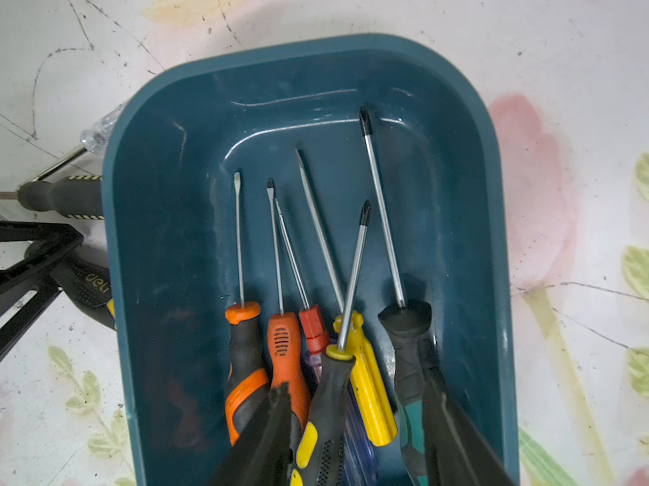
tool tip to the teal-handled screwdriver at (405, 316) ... 0.079 meters
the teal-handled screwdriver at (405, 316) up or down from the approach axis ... down
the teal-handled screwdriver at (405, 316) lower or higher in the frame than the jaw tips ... higher
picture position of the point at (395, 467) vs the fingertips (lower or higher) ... lower
